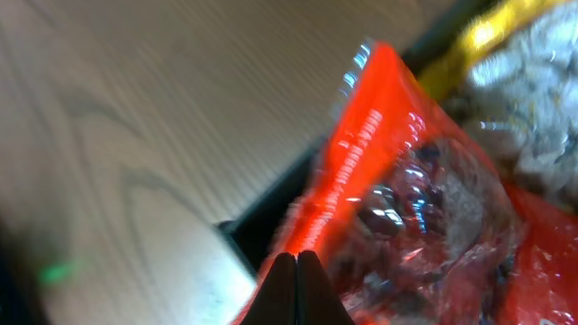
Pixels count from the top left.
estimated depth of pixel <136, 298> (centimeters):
26.6
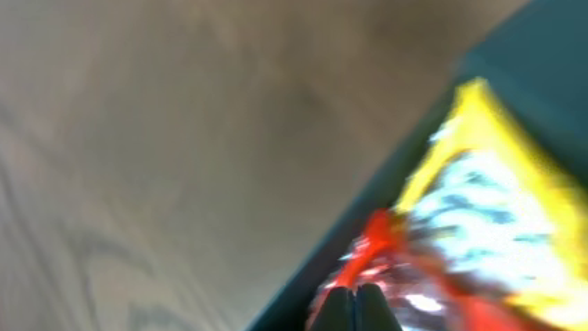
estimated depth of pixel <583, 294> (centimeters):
17.6
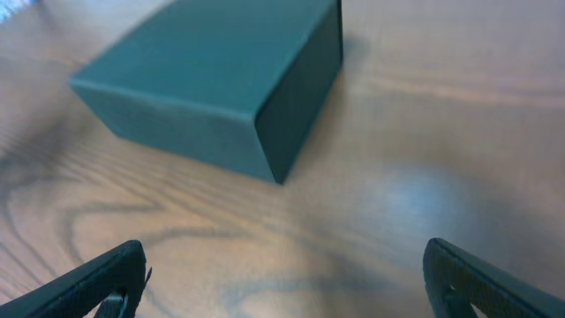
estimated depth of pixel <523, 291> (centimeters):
6.3
